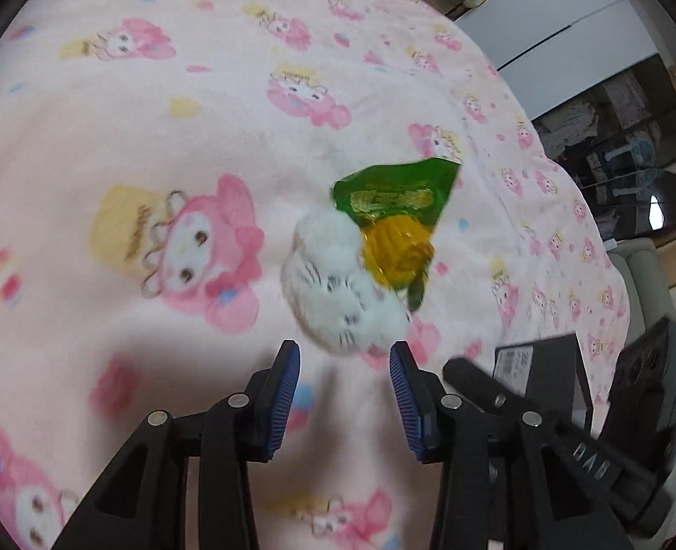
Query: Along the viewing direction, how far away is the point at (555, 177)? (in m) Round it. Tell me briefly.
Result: The camera is 0.61 m from the point at (555, 177).
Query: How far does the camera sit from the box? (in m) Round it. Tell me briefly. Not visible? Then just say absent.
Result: I'd estimate 0.24 m.
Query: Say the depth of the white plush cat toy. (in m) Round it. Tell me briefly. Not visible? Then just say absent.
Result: It's 0.16 m away.
